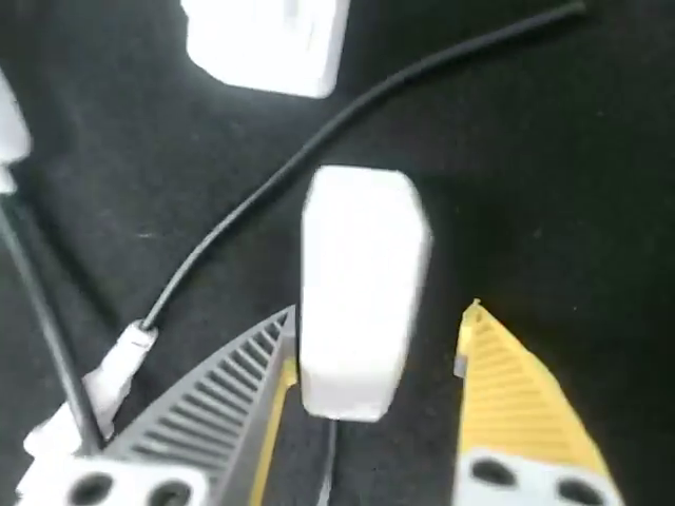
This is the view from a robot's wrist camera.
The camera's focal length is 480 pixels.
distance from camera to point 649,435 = 11.6cm.
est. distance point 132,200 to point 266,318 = 4.7cm.
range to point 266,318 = 12.6cm.
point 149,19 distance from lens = 11.9cm.
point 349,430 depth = 12.8cm.
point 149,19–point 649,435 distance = 16.0cm.
